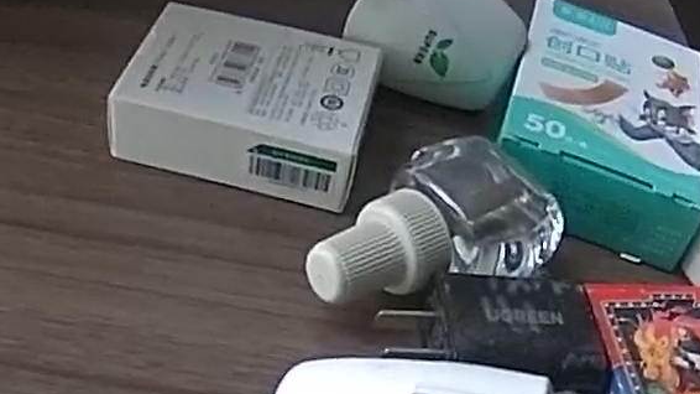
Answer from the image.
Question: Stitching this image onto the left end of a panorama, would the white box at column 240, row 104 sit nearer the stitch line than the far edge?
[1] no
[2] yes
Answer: [1]

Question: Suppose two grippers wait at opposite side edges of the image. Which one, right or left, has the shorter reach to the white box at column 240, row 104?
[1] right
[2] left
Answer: [2]

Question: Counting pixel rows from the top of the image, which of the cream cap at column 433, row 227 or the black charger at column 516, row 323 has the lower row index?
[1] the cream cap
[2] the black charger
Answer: [1]

